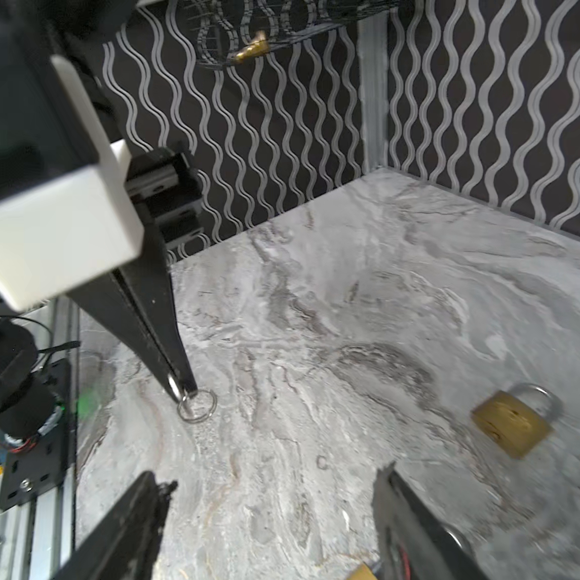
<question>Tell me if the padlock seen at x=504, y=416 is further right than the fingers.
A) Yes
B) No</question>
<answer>A) Yes</answer>
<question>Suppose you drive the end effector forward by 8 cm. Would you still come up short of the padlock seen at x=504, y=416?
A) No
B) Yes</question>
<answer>B) Yes</answer>
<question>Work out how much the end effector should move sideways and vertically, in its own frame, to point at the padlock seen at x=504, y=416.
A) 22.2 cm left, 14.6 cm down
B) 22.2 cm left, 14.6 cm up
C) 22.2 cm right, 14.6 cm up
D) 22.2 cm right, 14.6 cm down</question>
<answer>D) 22.2 cm right, 14.6 cm down</answer>
